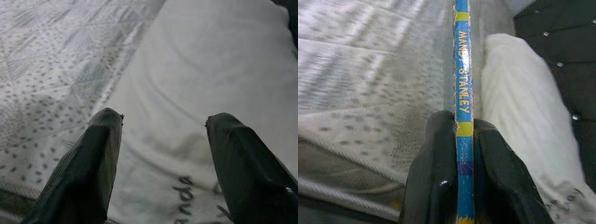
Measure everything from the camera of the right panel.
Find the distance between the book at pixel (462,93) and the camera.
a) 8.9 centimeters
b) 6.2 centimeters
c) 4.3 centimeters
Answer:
a) 8.9 centimeters
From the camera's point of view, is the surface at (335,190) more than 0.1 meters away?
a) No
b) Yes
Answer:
b) Yes
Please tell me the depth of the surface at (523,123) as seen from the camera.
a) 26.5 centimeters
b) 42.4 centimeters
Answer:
b) 42.4 centimeters
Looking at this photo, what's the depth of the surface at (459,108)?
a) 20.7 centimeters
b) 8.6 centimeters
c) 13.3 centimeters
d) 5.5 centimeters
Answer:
b) 8.6 centimeters
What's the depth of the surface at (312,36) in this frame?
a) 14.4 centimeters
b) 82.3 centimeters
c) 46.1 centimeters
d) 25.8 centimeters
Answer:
d) 25.8 centimeters
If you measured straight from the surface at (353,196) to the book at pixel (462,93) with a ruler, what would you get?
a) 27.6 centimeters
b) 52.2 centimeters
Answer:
a) 27.6 centimeters
